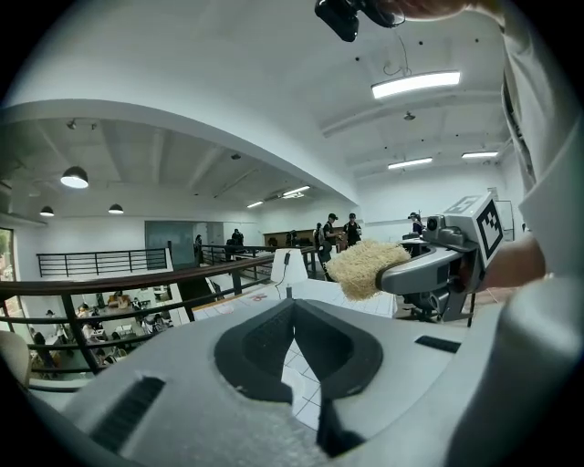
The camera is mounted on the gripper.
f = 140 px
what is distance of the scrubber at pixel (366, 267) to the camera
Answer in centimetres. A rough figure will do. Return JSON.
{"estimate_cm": 12}
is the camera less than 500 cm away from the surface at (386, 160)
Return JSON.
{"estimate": true}
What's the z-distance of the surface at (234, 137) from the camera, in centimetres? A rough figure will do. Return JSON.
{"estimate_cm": 112}
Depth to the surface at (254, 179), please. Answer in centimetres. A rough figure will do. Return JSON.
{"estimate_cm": 480}
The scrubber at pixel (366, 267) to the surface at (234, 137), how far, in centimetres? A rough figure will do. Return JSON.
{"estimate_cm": 150}
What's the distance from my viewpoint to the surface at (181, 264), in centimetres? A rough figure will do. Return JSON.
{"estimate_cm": 492}
